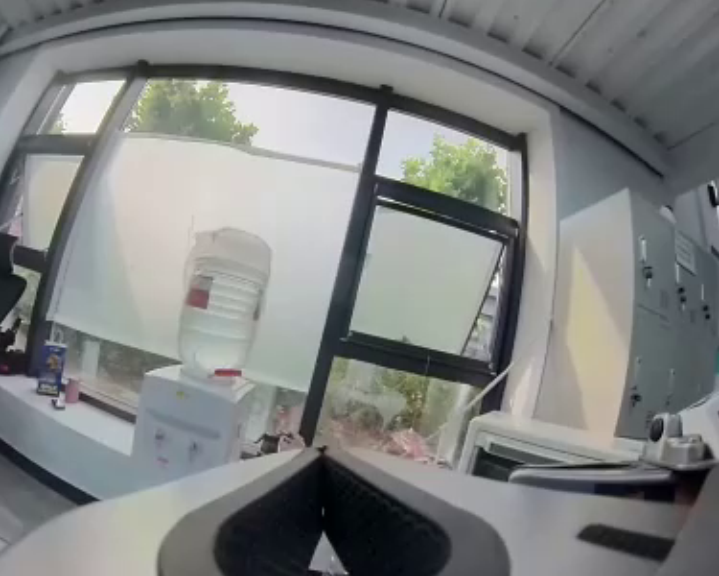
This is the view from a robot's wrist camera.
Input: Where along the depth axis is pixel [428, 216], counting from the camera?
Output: Roughly 5.1 ft from the viewpoint.
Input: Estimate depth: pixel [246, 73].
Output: Pixel [246, 73] sits about 5.1 ft away.
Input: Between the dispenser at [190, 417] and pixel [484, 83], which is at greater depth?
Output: I think pixel [484, 83].
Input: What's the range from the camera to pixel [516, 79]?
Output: It's about 4.7 ft away.
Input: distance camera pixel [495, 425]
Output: Roughly 1.7 ft from the viewpoint.
